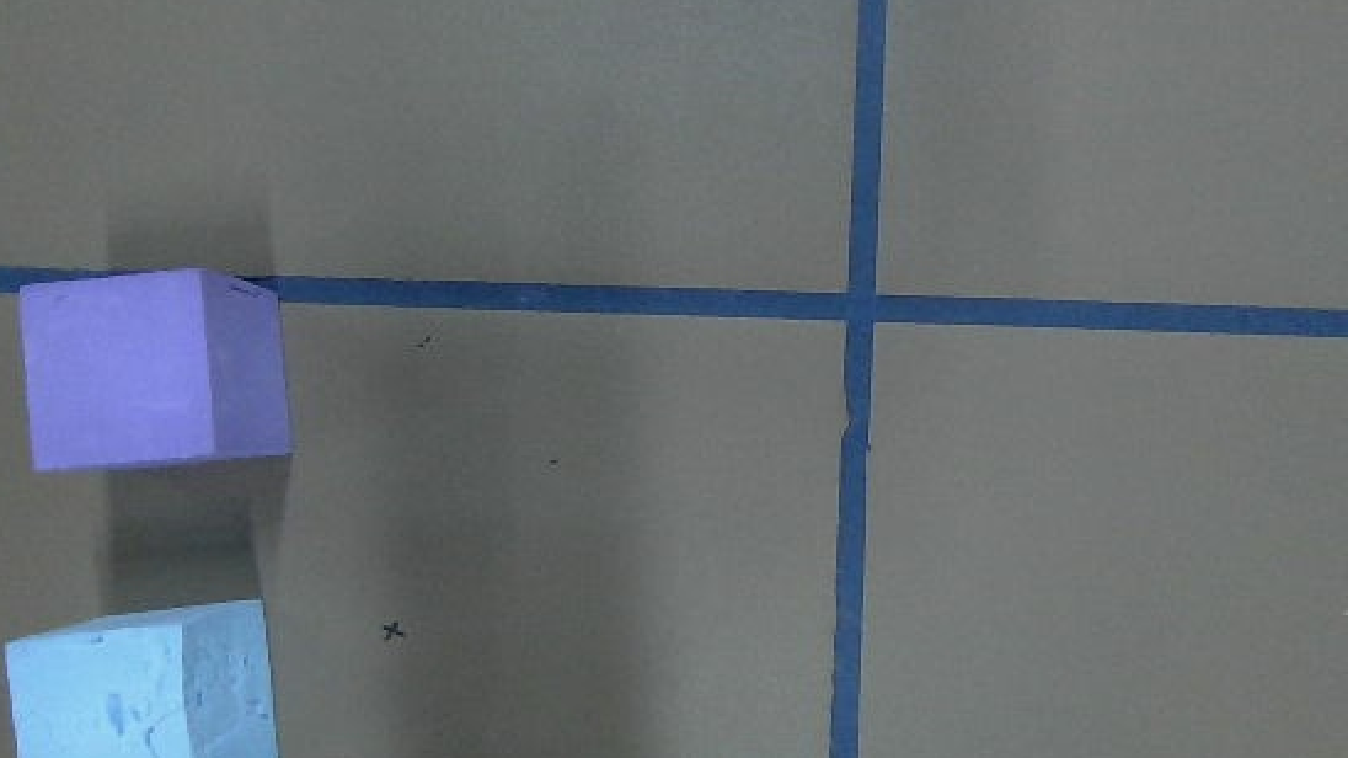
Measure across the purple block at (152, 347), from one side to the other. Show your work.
True span: about 6.0 cm
Opposite edges: (146, 275), (163, 464)
Span in the image = sqrt((163 - 146)^2 + (464 - 275)^2) = 190 px
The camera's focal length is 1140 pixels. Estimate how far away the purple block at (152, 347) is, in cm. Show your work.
Depth = focal length * true span / span in the image = 1140 * 6.0 / 190 = 36.0 cm
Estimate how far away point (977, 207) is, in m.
0.411
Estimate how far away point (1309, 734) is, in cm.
40.4
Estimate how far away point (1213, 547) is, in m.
0.406
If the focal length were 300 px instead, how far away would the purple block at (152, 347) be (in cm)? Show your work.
Depth = focal length * true span / span in the image = 300 * 6.0 / 190 = 9.5 cm
